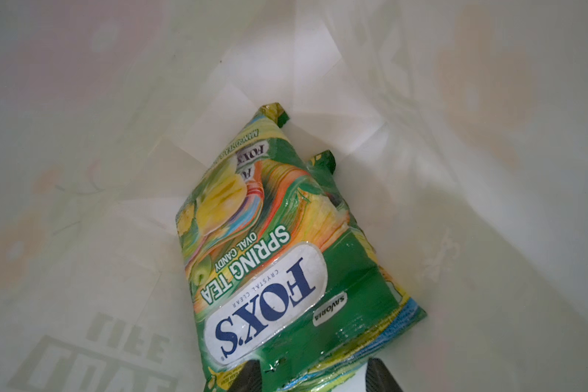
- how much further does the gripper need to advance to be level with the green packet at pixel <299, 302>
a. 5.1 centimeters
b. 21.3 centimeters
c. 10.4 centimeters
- a.
